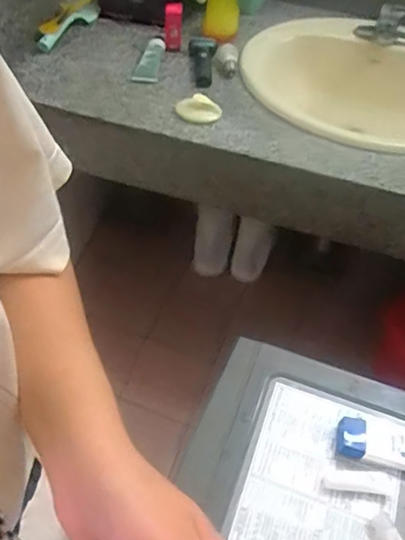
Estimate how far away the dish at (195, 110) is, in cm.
101.0
